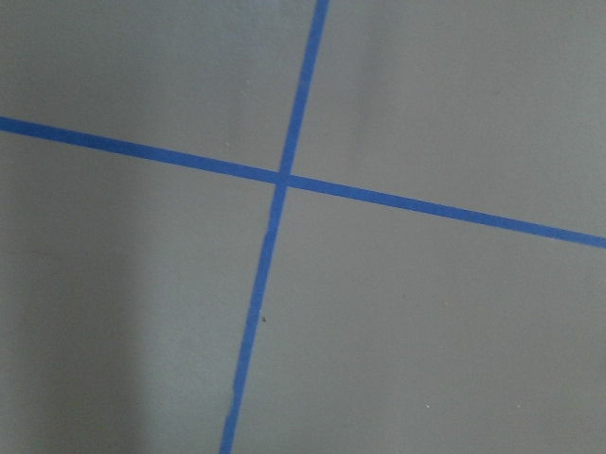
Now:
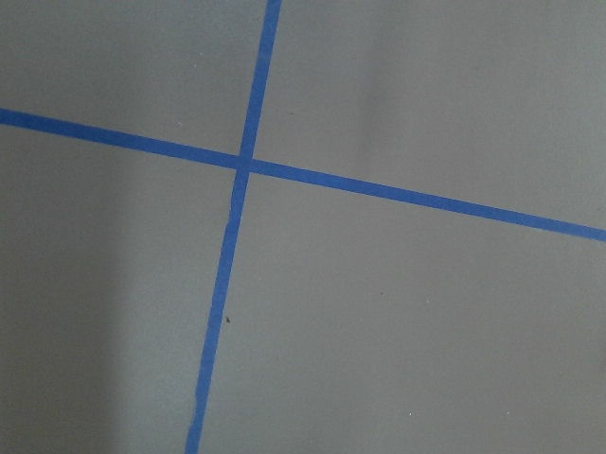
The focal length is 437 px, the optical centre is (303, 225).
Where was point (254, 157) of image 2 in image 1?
[292, 173]
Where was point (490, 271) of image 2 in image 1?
[503, 280]
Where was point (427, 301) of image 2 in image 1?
[444, 305]
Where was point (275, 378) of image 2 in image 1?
[304, 373]
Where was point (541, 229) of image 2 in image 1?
[550, 241]
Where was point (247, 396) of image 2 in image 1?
[279, 389]
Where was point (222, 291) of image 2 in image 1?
[260, 294]
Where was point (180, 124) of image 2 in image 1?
[227, 142]
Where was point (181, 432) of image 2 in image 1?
[219, 420]
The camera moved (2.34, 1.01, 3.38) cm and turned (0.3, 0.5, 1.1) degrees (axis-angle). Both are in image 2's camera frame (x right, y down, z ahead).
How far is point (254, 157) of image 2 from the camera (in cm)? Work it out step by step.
Same point in image 1: (292, 173)
Lens distortion: small
With the camera's turn undone = (292, 173) rotated by (-0.3, -0.5, -1.1) degrees = (287, 176)
Disparity in x = 287 - 254 = 33 px
Pixels from centre = 287 - 303 = -16 px
Depth = (focal length * move right - pixels from centre * move ahead) / disparity = (437 * 2.34 - (-16) * 3.38) / 33 = (1022.58 - (-54.08)) / 33 = 1076.66 / 33 = 32.6 cm
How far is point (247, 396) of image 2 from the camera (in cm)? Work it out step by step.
Same point in image 1: (279, 389)
Lens distortion: small
With the camera's turn undone = (279, 389) rotated by (-0.3, -0.5, -1.1) degrees = (278, 392)
Disparity in x = 278 - 247 = 31 px
Pixels from centre = 278 - 303 = -25 px
Depth = (focal length * move right - pixels from centre * move ahead) / disparity = (437 * 2.34 - (-25) * 3.38) / 31 = (1022.58 - (-84.5)) / 31 = 1107.08 / 31 = 35.7 cm
